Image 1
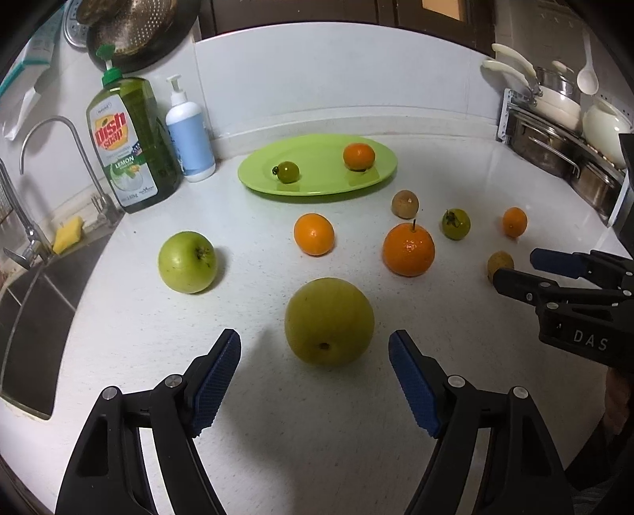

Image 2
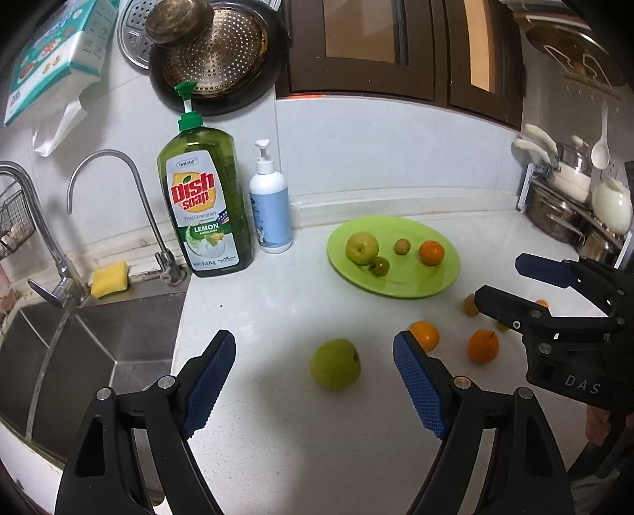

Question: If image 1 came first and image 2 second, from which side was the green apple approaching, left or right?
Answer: left

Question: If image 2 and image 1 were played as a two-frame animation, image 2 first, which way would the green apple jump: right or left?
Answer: left

